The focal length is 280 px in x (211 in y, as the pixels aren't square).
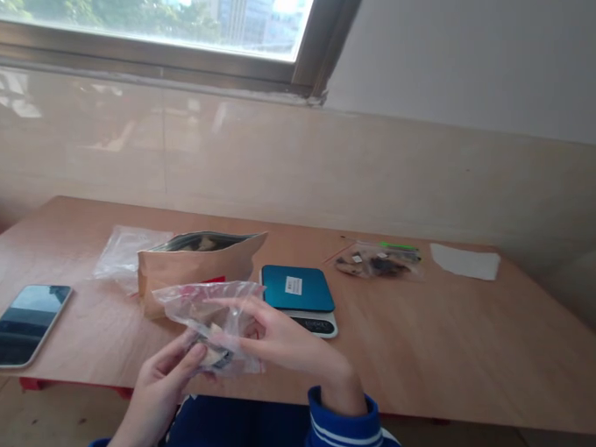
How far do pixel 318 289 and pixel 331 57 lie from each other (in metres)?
0.55

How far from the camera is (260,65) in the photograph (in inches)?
20.24

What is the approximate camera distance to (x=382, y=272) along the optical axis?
65.6 centimetres

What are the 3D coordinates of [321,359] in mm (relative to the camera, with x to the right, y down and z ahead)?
(20, 160, 250)

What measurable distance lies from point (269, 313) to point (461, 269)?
24.53 inches

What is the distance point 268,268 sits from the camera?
0.57m

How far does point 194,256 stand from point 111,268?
0.767 ft

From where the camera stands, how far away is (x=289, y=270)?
0.58 m

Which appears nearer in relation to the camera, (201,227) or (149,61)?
(149,61)

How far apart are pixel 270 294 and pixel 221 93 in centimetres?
51.4

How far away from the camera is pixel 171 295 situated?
0.26m

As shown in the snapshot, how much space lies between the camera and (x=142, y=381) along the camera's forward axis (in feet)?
0.76

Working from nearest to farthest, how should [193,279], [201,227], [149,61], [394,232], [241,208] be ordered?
[193,279]
[149,61]
[201,227]
[241,208]
[394,232]

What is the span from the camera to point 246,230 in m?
0.72

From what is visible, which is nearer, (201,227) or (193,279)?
(193,279)

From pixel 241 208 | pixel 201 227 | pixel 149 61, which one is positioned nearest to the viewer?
pixel 149 61

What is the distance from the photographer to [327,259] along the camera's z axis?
659mm

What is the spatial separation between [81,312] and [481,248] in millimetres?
966

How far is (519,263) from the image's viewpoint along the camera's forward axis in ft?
2.96

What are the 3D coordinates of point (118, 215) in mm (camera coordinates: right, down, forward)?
(-448, -28, 628)

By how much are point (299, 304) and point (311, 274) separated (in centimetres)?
10.3

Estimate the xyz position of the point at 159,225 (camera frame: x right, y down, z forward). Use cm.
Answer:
(-33.4, 0.8, 62.5)

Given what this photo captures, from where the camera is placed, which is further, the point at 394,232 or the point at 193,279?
the point at 394,232
